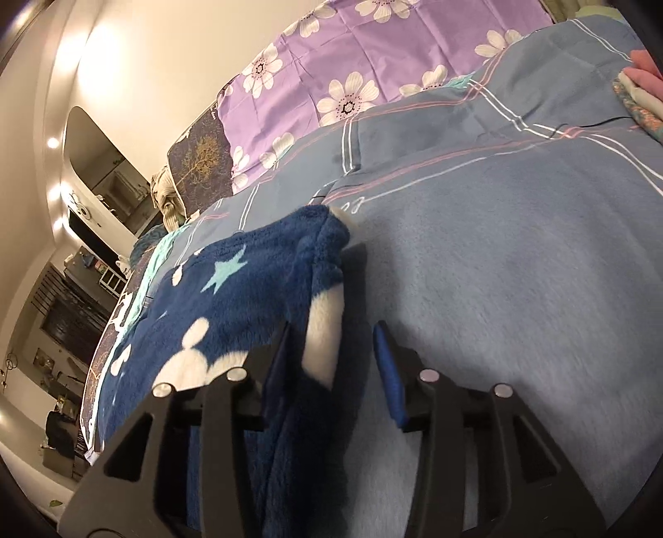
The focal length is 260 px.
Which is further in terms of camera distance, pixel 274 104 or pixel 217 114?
pixel 217 114

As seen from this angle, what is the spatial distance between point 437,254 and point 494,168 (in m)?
0.090

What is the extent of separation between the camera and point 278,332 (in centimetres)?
9.8

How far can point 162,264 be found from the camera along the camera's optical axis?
0.739 m

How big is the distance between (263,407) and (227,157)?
3.987 feet

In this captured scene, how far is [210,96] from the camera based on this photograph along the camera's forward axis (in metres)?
1.003

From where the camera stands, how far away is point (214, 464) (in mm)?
38

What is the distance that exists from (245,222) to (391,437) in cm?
57.2

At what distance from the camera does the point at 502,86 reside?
298 mm

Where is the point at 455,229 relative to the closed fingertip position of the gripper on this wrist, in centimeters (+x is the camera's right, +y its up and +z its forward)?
(6.8, 5.4, 0.1)

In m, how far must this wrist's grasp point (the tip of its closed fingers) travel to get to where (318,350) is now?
0.033

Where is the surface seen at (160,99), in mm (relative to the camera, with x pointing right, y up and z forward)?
(-1040, 981, 1042)

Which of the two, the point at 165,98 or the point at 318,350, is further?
the point at 165,98

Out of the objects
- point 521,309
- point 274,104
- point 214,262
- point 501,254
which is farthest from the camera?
point 274,104

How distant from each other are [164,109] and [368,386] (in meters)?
1.740

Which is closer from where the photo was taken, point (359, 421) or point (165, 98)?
point (359, 421)

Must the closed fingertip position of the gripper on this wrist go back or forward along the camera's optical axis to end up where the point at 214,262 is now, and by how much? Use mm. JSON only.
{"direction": "forward", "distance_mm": 68}

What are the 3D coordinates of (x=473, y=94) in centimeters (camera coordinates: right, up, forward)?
(28.6, 33.8, 37.2)

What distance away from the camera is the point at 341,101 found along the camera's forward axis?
73.9 cm

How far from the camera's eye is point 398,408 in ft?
0.210

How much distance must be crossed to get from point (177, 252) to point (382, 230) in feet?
2.581

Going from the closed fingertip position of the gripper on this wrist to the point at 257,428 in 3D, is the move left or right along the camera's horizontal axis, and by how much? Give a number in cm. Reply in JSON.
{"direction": "left", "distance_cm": 2.3}

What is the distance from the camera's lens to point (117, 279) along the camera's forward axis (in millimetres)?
2978

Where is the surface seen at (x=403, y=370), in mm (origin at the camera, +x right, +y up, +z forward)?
(24, -36, 76)

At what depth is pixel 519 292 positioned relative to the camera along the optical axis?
0.274 ft

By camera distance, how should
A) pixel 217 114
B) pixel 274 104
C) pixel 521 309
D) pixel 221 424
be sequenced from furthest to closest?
pixel 217 114, pixel 274 104, pixel 521 309, pixel 221 424

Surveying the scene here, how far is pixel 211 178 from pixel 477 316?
4.274ft
